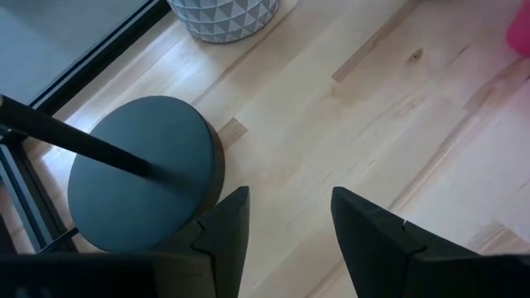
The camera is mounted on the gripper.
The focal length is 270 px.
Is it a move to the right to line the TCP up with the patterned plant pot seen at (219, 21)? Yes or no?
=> no
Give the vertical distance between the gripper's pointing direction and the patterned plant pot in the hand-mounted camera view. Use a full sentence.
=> The up/down move of the end effector in its own frame that lines it up with the patterned plant pot is 0.09 m up.
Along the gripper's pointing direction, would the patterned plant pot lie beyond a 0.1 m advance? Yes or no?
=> yes
